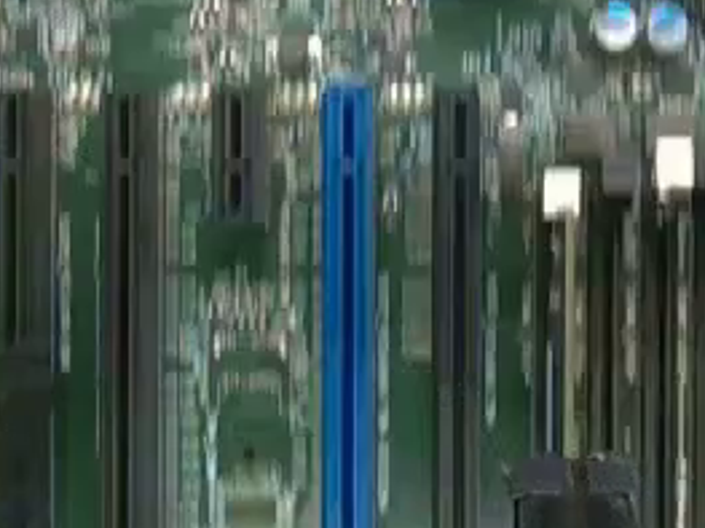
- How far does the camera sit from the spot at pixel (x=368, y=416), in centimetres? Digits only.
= 20.5
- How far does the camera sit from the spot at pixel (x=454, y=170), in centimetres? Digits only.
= 19.6
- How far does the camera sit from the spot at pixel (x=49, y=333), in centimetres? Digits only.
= 20.9
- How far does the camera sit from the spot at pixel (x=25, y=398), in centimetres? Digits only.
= 19.4
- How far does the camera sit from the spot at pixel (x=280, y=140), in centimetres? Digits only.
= 20.6
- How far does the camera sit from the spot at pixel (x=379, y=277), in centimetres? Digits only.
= 20.6
